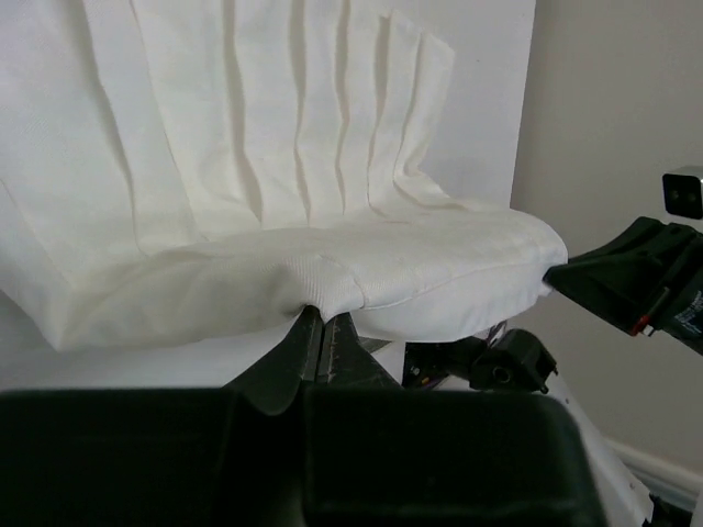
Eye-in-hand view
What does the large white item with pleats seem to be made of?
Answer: Woven fabric
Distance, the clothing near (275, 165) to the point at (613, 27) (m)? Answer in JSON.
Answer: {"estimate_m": 0.616}
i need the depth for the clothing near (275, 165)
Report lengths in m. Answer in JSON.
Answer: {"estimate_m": 0.308}
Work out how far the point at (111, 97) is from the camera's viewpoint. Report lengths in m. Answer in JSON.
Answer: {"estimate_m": 0.220}
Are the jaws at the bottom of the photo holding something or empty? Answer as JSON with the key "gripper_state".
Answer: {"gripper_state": "holding something"}
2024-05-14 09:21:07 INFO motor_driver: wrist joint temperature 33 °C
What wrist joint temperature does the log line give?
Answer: 33 °C
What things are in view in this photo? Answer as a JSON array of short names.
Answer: ["white pleated cloth", "black gripper jaws", "another black robot gripper", "white surface", "plain wall"]
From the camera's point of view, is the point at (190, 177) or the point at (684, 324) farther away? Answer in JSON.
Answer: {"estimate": "point at (684, 324)"}
